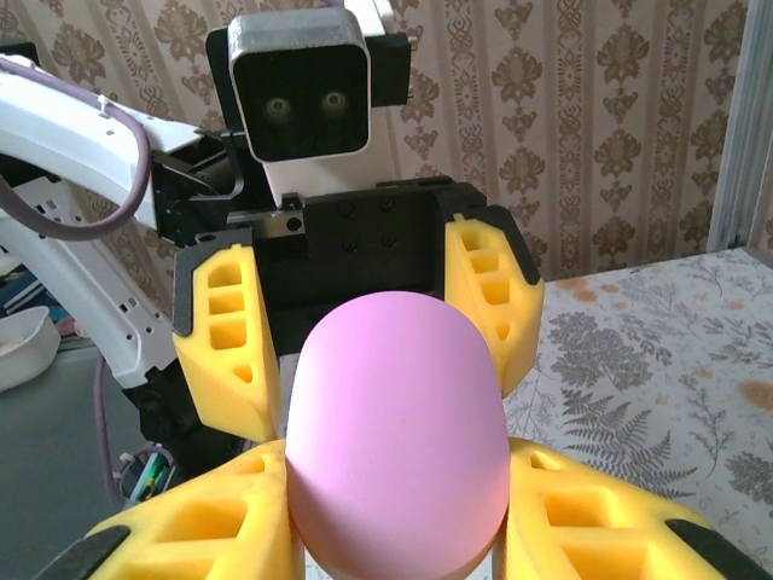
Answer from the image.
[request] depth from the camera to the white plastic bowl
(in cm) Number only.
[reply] 75.5
